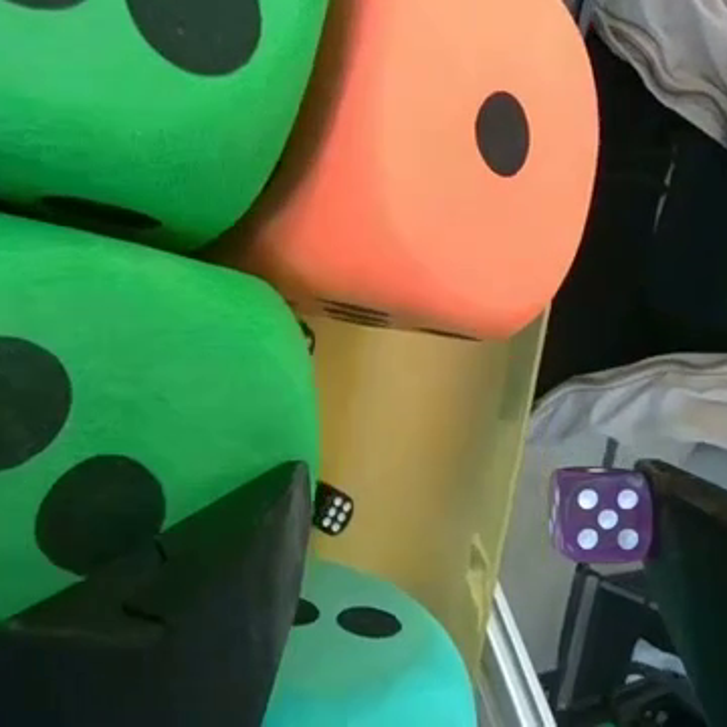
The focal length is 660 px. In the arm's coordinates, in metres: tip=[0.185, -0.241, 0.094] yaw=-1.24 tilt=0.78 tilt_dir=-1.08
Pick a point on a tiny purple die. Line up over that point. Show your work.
Tiny purple die: at (602, 513)
Where the gripper would land: (477, 483)
Offset right in the picture ≈ 0.003 m
Offset up in the picture ≈ 0.001 m
Picture right, in the arm's axes = (cos(yaw), sin(yaw)) = (cos(-1.24), sin(-1.24)) = (0.325, -0.946)
Picture up, in the arm's axes = (-sin(yaw), cos(yaw)) = (0.946, 0.325)
Move = offset right × picture right + offset up × picture up = 0.003 × (0.325, -0.946) + 0.001 × (0.946, 0.325) = (0.002, -0.003) m
Goal = tip + move = (0.185, -0.241) + (0.002, -0.003) = (0.187, -0.244) m
Length of the move = √(0.002² + (-0.003)²) = 0.004 m
Already lined up (within 0.02 m)? 0.004 < 0.02, so yes
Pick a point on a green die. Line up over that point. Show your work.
Green die: at (41, 380)
Where the gripper would land: (477, 483)
Offset right in the picture ≈ -0.056 m
Offset up in the picture ≈ 0.024 m
Picture right, in the arm's axes = (cos(yaw), sin(yaw)) = (cos(-1.24), sin(-1.24)) = (0.325, -0.946)
Picture up, in the arm's axes = (-sin(yaw), cos(yaw)) = (0.946, 0.325)
Move = offset right × picture right + offset up × picture up = -0.056 × (0.325, -0.946) + 0.024 × (0.946, 0.325) = (0.005, 0.061) m
Goal = tip + move = (0.185, -0.241) + (0.005, 0.061) = (0.190, -0.180) m
Length of the move = √(0.005² + 0.061²) = 0.061 m
Already lined up (within 0.02 m)? 0.061 ≥ 0.02, so no
